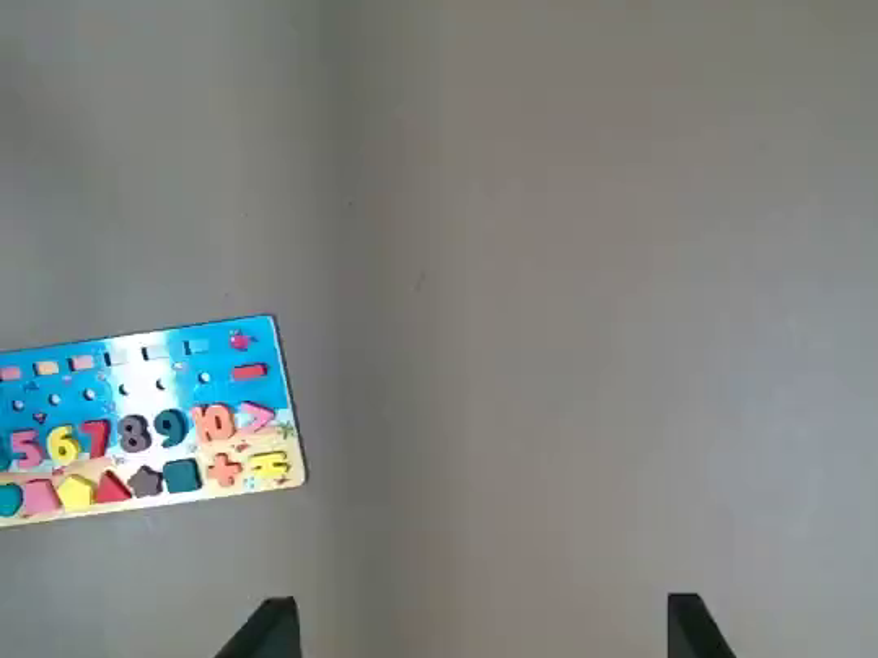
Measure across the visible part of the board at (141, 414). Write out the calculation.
True size ≈ 17.8 cm
Edges: (130, 335), (154, 506)
Size in the image = √((154 − 130)² + (506 − 335)²) = 173 px
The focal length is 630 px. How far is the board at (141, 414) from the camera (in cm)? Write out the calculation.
Depth = focal length × true size / size in the image = 630 × 17.8 / 173 = 64.8 cm
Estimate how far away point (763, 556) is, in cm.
66.6
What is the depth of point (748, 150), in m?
0.604
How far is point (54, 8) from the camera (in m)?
0.582
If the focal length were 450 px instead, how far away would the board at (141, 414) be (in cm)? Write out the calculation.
Depth = focal length × true size / size in the image = 450 × 17.8 / 173 = 46.3 cm
